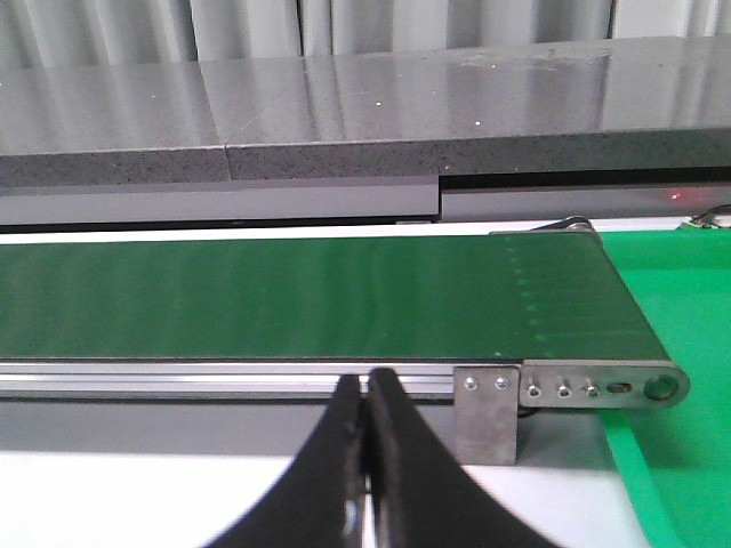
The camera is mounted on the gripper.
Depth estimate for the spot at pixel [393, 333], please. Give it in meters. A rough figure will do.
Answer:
0.32 meters or so.
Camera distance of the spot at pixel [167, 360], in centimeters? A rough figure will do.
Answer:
About 31 centimeters from the camera.
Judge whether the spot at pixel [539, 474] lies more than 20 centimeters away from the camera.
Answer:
Yep.
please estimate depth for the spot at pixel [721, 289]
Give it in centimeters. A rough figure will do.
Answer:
Somewhere near 46 centimeters.
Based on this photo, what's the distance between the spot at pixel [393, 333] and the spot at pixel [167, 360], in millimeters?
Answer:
It's about 127 millimeters.
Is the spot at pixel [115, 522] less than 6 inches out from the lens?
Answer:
Nope.
